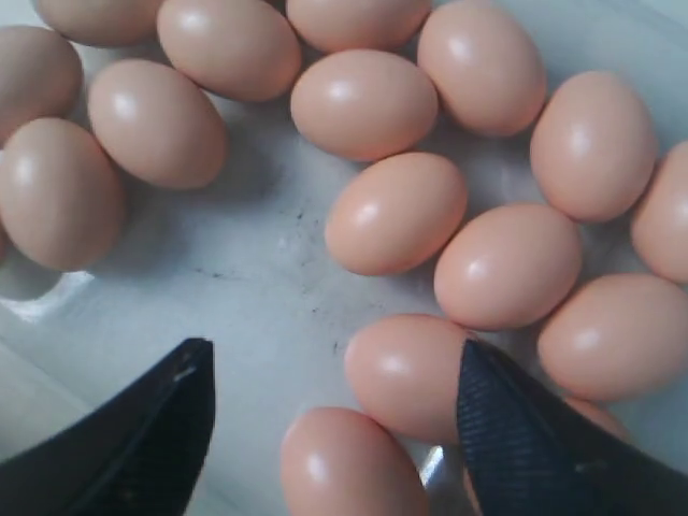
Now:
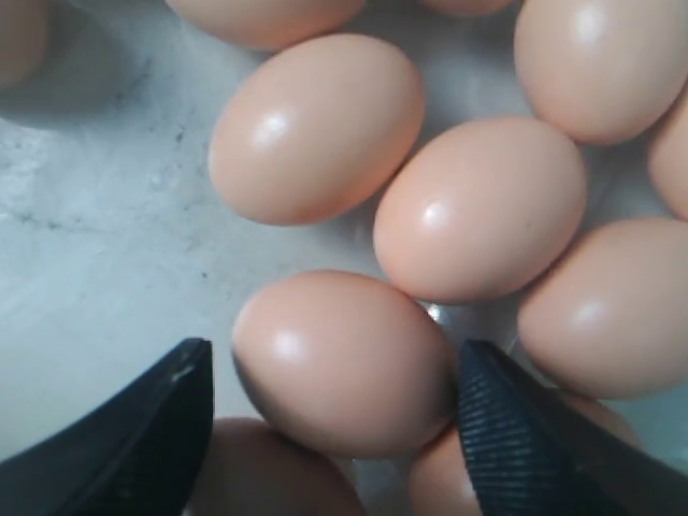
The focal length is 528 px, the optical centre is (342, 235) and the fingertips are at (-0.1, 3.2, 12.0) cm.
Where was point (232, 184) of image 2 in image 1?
[341, 247]
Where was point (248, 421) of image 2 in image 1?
[352, 411]
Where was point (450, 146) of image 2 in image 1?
[485, 223]
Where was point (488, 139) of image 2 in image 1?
[510, 219]
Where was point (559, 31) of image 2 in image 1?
[559, 148]
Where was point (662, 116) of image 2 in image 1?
[636, 202]
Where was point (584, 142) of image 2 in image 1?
[578, 220]
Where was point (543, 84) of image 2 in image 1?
[549, 182]
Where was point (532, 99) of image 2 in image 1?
[544, 191]
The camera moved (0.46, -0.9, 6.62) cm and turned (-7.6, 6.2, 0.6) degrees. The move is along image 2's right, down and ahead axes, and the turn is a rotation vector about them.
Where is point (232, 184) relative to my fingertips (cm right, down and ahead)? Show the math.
Same point in image 1: (341, 247)
Lens distortion: small
Corrected for the turn = (341, 247) rotated by (7.6, -6.2, -0.6) degrees = (283, 177)
Parallax in x = 283 - 232 = 51 px
Pixels from centre = 283 - 342 = -59 px
Depth = (focal length * move right - pixels from centre * move ahead) / parallax = (528 * 0.46 - (-59) * 6.62) / 51 = (242.88 - (-390.58)) / 51 = 633.46 / 51 = 12.4 cm
Right of the camera = (x - centre x) * depth / focal length = (232 - 342) * 12.4 / 528 = -2.6 cm
Down from the camera = (y - centre y) * depth / focal length = (184 - 235) * 12.4 / 528 = -1.2 cm
From the fingertips = (right, down, depth) - fingertips = (-2.6, -1.2, 12.4) - (-0.1, 3.2, 12.0) = (-2.5, -4.4, 0.4) cm
Would closing now pinch that exact spot? no
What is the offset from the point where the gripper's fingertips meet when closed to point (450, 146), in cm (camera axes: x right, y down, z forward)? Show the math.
Same point in image 1: (485, 223)
Lens distortion: small
Corrected for the turn = (485, 223) rotated by (7.6, -6.2, -0.6) degrees = (426, 152)
Parallax in x = 426 - 450 = -24 px
Pixels from centre = 426 - 342 = 84 px
Depth = (focal length * move right - pixels from centre * move ahead) / parallax = (528 * 0.46 - 84 * 6.62) / (-24) = (242.88 - 556.08) / (-24) = -313.2 / (-24) = 13.0 cm
Right of the camera = (x - centre x) * depth / focal length = (450 - 342) * 13.0 / 528 = 2.7 cm
Down from the camera = (y - centre y) * depth / focal length = (146 - 235) * 13.0 / 528 = -2.2 cm
From the fingertips = (right, down, depth) - fingertips = (2.7, -2.2, 13.0) - (-0.1, 3.2, 12.0) = (2.8, -5.4, 1.0) cm
Would closing now pinch that exact spot? no
